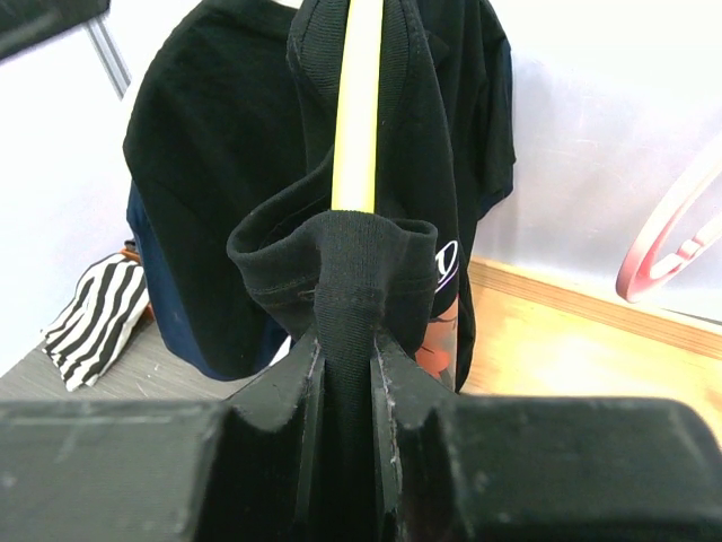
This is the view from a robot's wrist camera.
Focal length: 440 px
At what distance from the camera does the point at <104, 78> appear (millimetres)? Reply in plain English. Along the camera's viewing axis, the point at <104, 78> is 817 mm out.
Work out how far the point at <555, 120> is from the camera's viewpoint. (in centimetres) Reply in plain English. The point at <555, 120> has a depth from the camera of 57.2 cm.
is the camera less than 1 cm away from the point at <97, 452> no
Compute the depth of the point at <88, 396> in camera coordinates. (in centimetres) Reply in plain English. In this image, the depth of the point at <88, 396> is roughly 66.4 cm.
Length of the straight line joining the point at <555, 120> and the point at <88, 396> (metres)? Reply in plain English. Measured in 3D, the distance from the point at <555, 120> to the point at <88, 396> is 0.773 m.
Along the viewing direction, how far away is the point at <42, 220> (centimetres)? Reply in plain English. From the viewpoint of this photo, the point at <42, 220> is 77.4 cm away.
